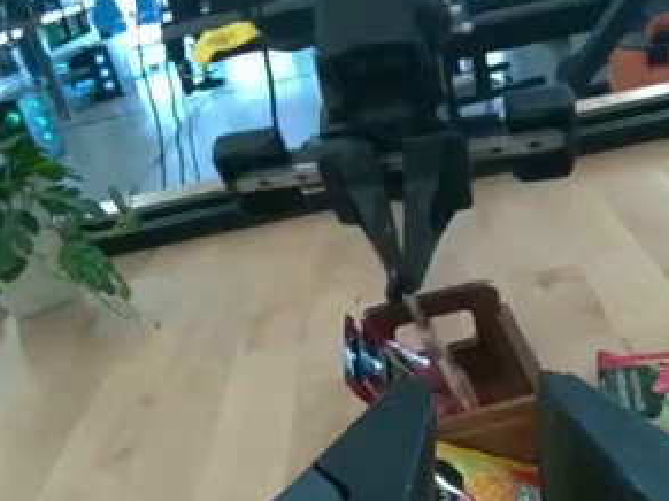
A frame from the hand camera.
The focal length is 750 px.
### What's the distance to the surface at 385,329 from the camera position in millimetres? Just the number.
366

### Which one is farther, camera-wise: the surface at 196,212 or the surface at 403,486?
surface at 196,212

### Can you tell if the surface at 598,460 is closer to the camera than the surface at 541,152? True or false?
true

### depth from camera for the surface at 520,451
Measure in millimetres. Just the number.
302

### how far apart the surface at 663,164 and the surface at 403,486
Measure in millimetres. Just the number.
604

